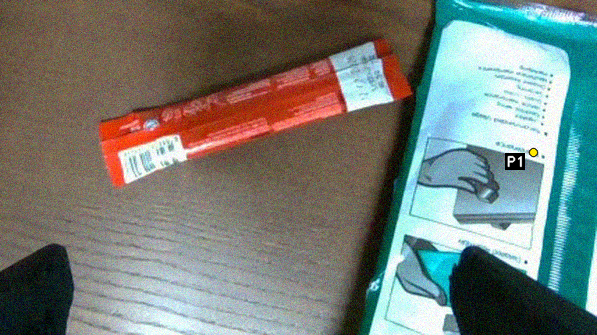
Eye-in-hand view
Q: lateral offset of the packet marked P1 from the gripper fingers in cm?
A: right: 12.5 cm
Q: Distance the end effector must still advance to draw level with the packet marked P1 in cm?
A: 10.3 cm
